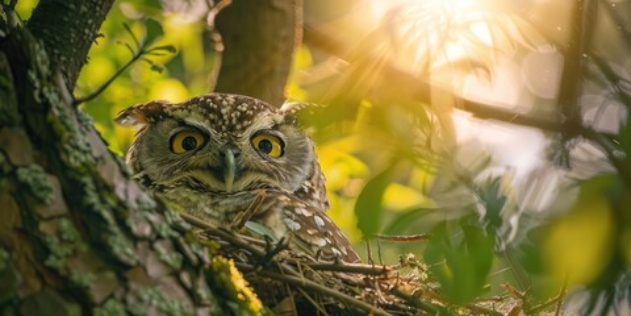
Input: Need depth of the twig at (351, 267) from the camera. Measure in inches.
Output: 28.7 in
